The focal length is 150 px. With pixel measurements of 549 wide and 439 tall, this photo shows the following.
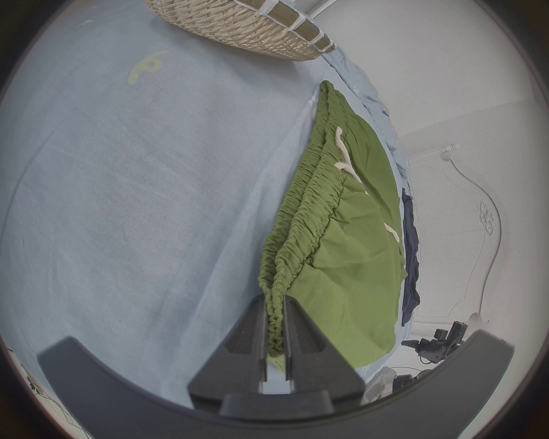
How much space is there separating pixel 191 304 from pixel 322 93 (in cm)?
29.9

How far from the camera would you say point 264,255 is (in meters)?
0.094

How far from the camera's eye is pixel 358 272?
122 millimetres

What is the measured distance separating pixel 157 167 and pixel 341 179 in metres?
0.140

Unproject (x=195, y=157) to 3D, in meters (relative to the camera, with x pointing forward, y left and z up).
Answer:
(0.080, 0.048, 0.038)

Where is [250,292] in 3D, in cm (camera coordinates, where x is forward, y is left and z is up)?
(8.8, 1.5, -4.7)

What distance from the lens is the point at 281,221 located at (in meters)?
0.105

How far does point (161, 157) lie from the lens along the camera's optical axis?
6.8 centimetres

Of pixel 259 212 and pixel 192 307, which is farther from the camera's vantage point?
pixel 259 212

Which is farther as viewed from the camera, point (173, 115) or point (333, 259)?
point (333, 259)

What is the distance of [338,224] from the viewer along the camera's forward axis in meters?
0.115

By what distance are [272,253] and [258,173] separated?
5.8 centimetres

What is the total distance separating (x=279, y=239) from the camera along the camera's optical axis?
9.7 centimetres

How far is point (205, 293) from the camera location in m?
0.073

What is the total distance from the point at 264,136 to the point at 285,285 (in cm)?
11.5

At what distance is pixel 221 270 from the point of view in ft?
0.264

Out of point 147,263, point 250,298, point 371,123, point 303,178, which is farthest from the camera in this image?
point 371,123

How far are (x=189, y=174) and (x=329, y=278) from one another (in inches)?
4.69

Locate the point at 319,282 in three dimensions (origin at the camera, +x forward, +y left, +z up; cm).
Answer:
(9.9, -3.2, -4.5)

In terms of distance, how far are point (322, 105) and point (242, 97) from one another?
126 mm

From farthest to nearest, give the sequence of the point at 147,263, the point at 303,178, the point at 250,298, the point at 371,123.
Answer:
the point at 371,123
the point at 303,178
the point at 250,298
the point at 147,263

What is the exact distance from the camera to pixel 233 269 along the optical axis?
3.34 inches

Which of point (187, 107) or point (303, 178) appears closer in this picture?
point (187, 107)
